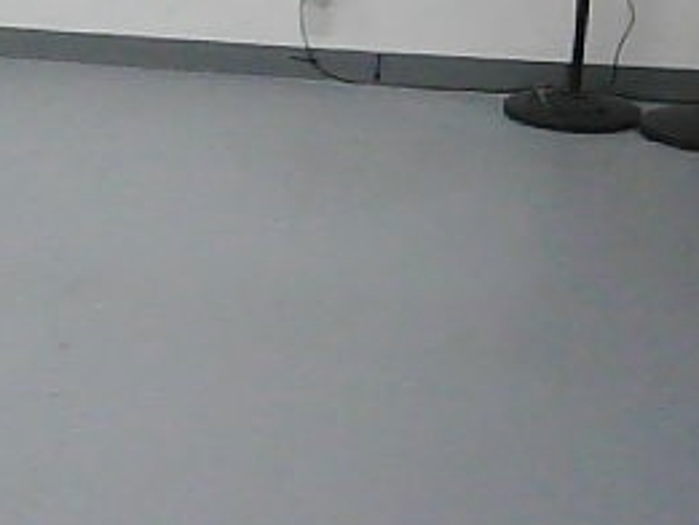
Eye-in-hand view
Operator: The surface at x=135, y=76 is how far from the camera?
Robot: 4.09 meters
Operator: The surface at x=228, y=202 is how far from the camera?
Robot: 3.04 meters
Operator: The surface at x=196, y=285 is how far from the camera?
Robot: 2.57 meters
Operator: The surface at x=641, y=89 is how far from the camera?
Robot: 4.01 meters
Operator: The surface at x=362, y=137 is how far from the camera?
Robot: 3.57 meters
Operator: The surface at x=84, y=400 is how far from the camera?
Robot: 2.10 meters
Operator: Length of the straight line joining the surface at x=362, y=137 and the surface at x=196, y=285?
Robot: 1.11 meters
